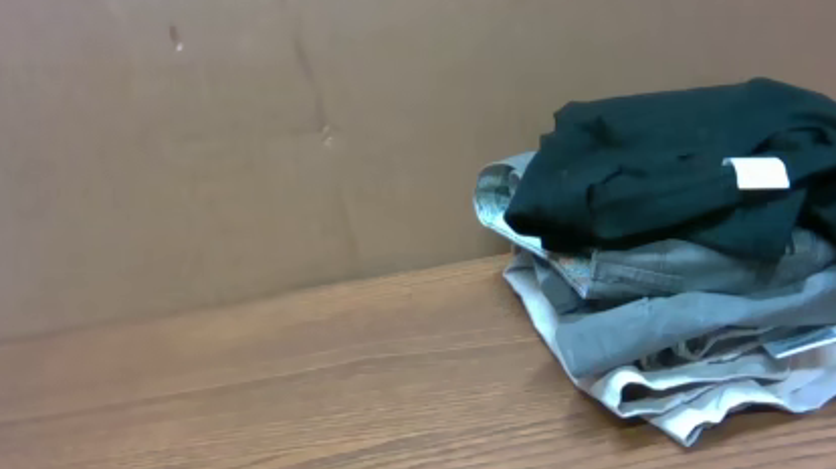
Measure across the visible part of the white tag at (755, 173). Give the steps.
Actual size ≈ 2.6 cm
Endpoints: (736, 173), (786, 173)
Size in pixels = 786 - 736 = 50 px
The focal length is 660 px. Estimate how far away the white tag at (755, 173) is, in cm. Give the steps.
Depth = focal length × actual size / size in pixels = 660 × 2.6 / 50 = 34.3 cm
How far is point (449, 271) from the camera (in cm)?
62.5
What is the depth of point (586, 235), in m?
0.37
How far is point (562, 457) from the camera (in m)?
0.37
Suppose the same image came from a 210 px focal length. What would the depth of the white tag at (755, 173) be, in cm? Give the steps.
Depth = focal length × actual size / size in pixels = 210 × 2.6 / 50 = 10.9 cm
